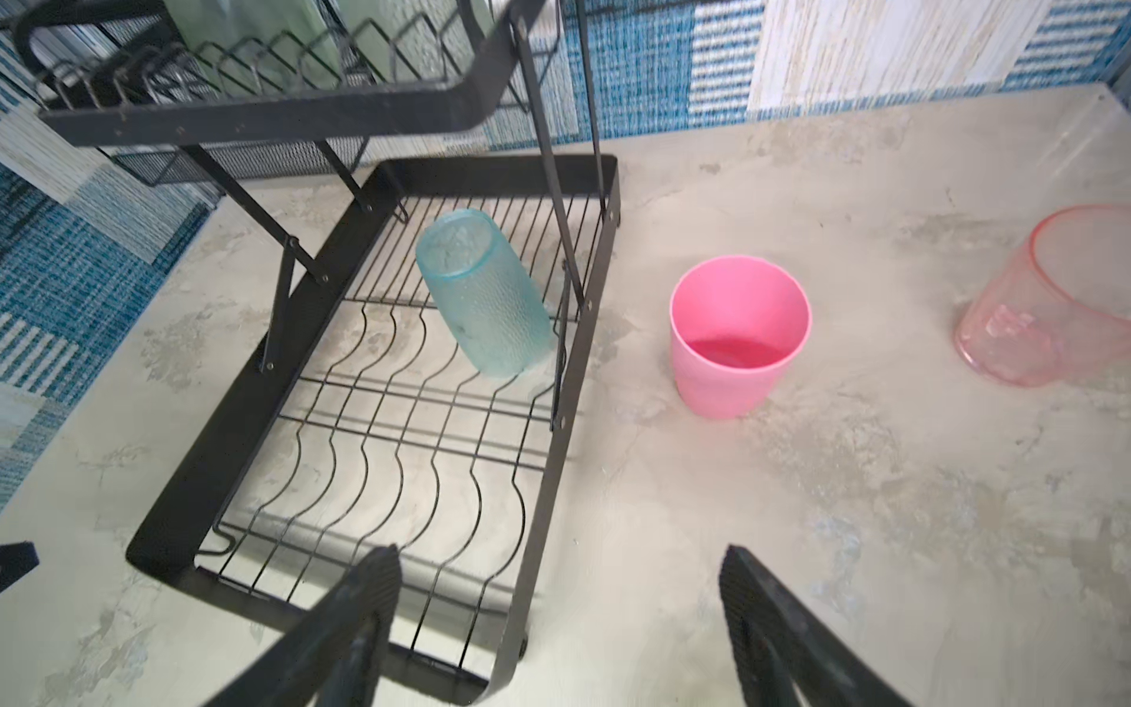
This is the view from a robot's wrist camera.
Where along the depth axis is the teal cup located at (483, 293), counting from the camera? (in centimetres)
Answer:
About 26.5 cm.
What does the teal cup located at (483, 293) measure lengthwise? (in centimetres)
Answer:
That's around 12.8 cm.
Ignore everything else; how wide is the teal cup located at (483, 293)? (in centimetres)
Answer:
Around 6.7 cm, I'd say.
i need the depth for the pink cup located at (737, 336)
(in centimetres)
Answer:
It's roughly 31.6 cm from the lens.
